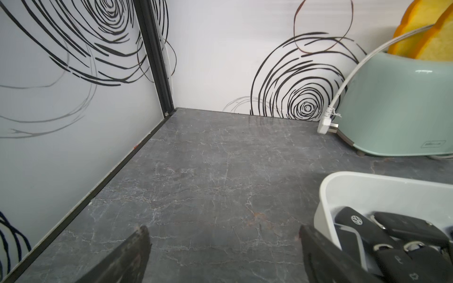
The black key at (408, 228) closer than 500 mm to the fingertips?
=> Yep.
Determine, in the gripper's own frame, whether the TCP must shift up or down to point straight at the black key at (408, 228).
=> Down.
